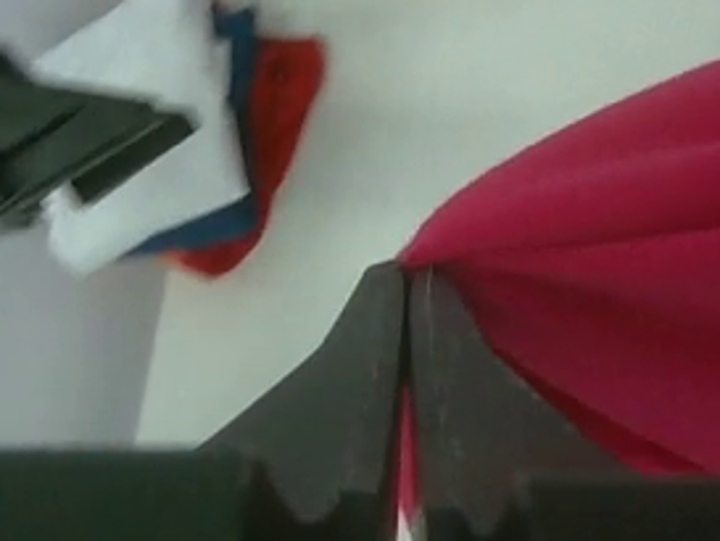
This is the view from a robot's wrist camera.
Would you say the surface at column 600, row 347 is behind the surface at column 518, row 434, depth-wise, from the camera's view? Yep.
depth of the surface at column 146, row 51
Use a full sentence. The surface at column 146, row 51 is at a depth of 81.6 cm.
I'd like the distance from the camera to the surface at column 486, row 391. Use a full sentence. The camera is separated from the surface at column 486, row 391 by 9.4 cm.
How far is the surface at column 270, row 38 from me, looking through this camera? Use a full sentence. Judging by eye, the surface at column 270, row 38 is 87.4 cm from the camera.
